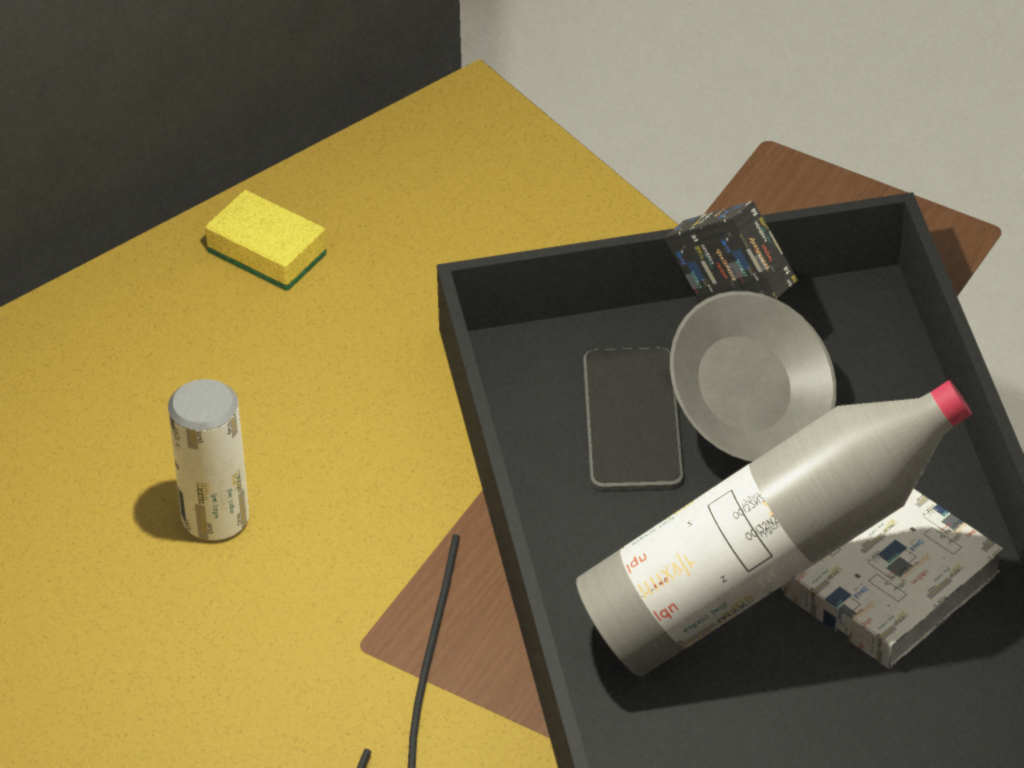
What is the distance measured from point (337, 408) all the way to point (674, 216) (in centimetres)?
142.8

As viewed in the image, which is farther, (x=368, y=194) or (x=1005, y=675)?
(x=368, y=194)

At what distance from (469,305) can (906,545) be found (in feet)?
1.398

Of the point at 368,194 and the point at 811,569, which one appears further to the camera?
the point at 368,194

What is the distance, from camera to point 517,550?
2561mm

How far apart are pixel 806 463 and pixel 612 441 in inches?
10.93

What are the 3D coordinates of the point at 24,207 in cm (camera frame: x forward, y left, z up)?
(286.8, 40.8, 14.8)

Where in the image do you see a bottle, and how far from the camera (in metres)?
(764, 525), 2.483 metres

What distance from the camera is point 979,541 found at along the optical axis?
103.19 inches

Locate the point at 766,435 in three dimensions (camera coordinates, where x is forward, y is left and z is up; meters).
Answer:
(2.697, -0.200, -0.040)

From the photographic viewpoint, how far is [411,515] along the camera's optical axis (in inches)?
105.81

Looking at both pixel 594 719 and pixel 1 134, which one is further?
pixel 1 134

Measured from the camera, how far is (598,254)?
279.1 cm

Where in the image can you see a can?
[209, 459]

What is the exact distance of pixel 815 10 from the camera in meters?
4.402

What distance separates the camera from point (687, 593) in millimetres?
2497

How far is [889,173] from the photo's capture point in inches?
164.84

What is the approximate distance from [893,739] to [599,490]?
327mm

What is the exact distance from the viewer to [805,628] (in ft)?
8.527
